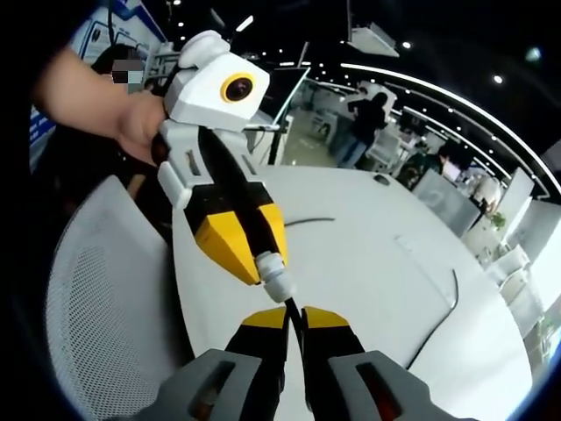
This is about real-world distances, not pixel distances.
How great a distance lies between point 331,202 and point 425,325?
45.5 centimetres

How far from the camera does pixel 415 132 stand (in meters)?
2.796

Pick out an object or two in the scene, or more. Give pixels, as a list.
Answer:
- cable (294,307)

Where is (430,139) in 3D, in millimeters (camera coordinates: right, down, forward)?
(2929, -1606, 2741)

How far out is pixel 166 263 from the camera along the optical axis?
0.944ft

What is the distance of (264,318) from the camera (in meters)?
0.084

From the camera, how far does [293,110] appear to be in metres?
4.601

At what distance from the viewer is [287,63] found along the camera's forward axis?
370.2cm

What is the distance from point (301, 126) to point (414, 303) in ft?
15.752

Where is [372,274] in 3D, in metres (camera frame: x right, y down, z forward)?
(0.192, 0.128, 0.379)

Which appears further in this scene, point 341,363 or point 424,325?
point 424,325

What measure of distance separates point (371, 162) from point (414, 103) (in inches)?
111.27

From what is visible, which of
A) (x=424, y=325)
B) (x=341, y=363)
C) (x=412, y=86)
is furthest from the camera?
(x=412, y=86)

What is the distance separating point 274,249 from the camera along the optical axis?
11.7 centimetres

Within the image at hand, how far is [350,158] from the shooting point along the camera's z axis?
274.5cm

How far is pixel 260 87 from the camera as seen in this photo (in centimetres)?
12.1

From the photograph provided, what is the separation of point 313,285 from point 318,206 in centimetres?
27.0

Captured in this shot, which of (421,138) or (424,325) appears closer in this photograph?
(424,325)
